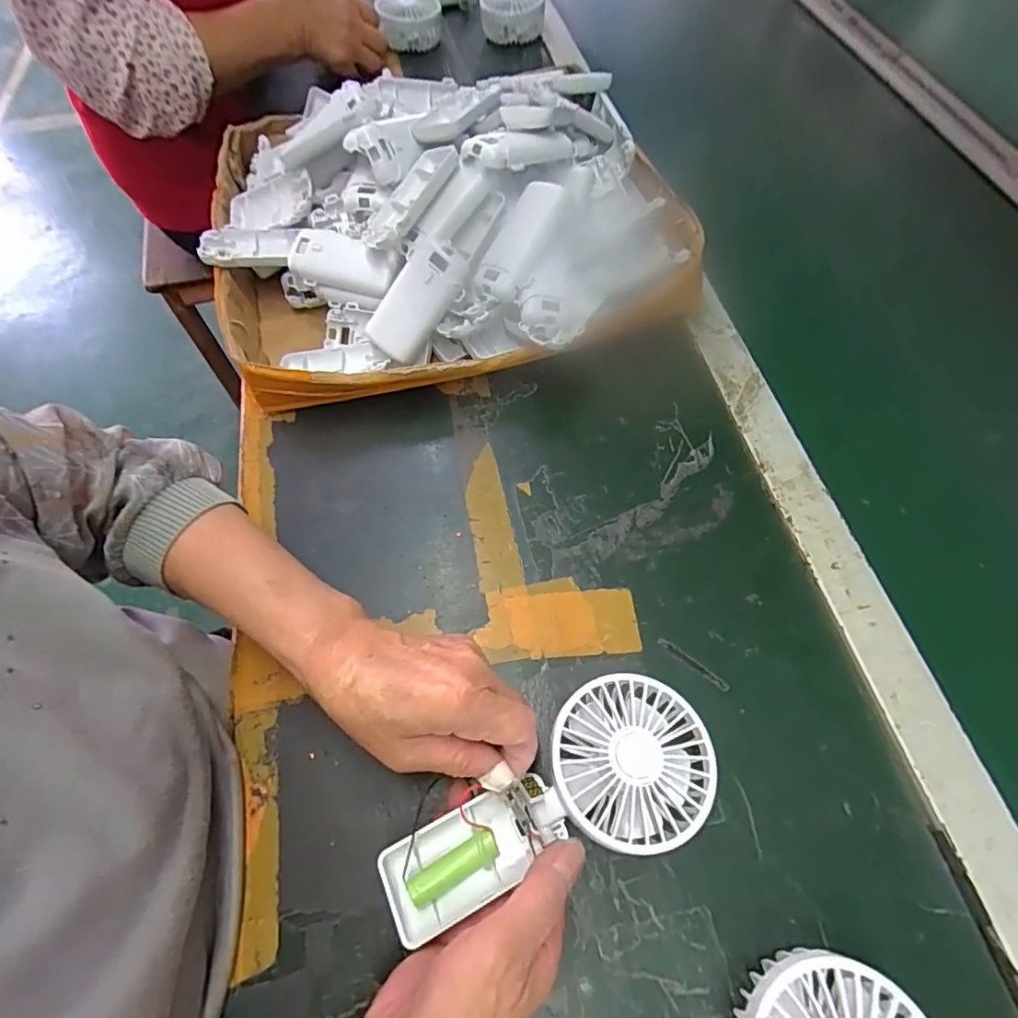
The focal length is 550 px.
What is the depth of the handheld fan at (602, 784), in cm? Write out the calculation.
Edge pixels: (378, 865), (710, 737)
Actual span ~ 18.9 cm
Span in pixels = sqrt((710 - 378)**2 + (865 - 737)**2) = 356 px
Depth = focal length * actual span / span in pixels = 550 * 18.9 / 356 = 29.2 cm
